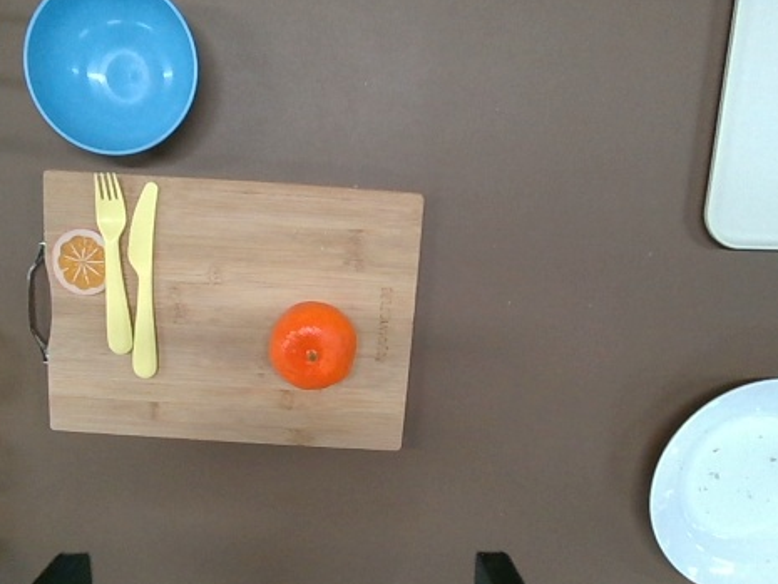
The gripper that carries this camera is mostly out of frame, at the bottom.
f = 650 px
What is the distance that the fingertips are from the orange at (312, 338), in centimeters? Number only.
36.7

